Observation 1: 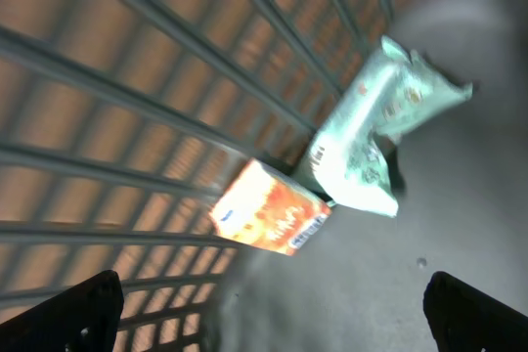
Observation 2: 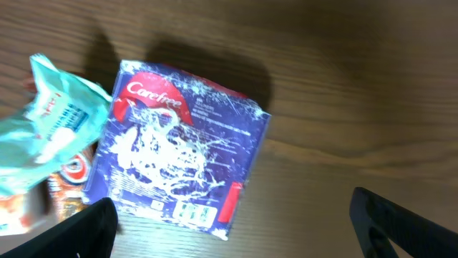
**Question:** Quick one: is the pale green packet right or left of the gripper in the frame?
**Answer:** left

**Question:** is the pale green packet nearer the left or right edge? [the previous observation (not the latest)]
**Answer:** right

